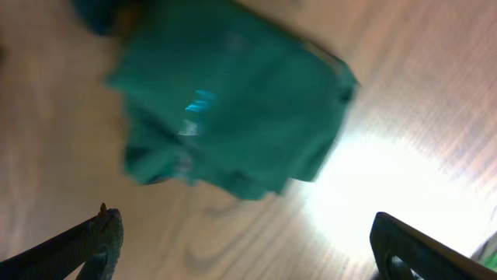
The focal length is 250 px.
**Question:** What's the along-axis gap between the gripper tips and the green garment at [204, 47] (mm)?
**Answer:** I'd say 124 millimetres.

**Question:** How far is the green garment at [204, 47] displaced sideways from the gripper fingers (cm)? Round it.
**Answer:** 3 centimetres to the left to line up with the green garment at [204, 47].

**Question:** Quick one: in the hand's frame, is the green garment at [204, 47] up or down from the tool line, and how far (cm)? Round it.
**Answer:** For the arm to point straight at the green garment at [204, 47], its up/down shift in the gripper's frame is 6 centimetres up.

